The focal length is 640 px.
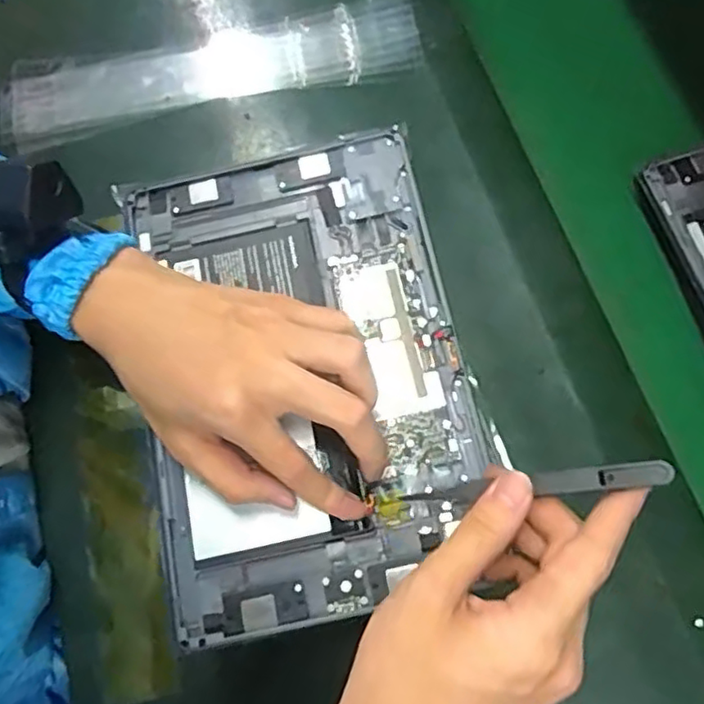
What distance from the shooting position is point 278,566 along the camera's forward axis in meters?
0.319

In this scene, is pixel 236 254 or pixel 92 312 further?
pixel 236 254

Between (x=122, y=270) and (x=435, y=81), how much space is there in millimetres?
304

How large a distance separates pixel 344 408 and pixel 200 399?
62mm

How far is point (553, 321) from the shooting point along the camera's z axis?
43.1 cm

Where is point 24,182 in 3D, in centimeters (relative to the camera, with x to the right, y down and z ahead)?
(-14.9, -7.7, 29.2)

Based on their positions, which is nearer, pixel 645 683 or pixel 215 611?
pixel 215 611

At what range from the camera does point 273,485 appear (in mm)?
306

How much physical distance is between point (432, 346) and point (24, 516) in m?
0.266

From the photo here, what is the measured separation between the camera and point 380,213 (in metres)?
0.367

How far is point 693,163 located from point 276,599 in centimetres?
39.1

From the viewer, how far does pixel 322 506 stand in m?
0.308

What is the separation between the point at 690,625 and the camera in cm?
36.7

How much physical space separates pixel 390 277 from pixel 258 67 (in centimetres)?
26.2

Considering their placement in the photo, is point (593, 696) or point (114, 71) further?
point (114, 71)

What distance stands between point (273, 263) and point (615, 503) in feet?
0.711

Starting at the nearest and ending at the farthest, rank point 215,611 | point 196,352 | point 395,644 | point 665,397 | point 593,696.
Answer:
point 395,644 → point 196,352 → point 215,611 → point 593,696 → point 665,397

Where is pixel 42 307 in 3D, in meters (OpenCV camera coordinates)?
(-0.150, -0.022, 0.312)

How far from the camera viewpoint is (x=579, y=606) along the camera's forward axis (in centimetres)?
23.5

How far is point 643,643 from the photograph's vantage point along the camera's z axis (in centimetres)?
36.7

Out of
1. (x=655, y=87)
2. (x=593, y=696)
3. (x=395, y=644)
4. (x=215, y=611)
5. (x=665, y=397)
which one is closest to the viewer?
(x=395, y=644)

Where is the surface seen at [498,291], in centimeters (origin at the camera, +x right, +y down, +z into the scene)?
(10.1, -4.2, 44.7)

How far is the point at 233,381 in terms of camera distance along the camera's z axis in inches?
10.63
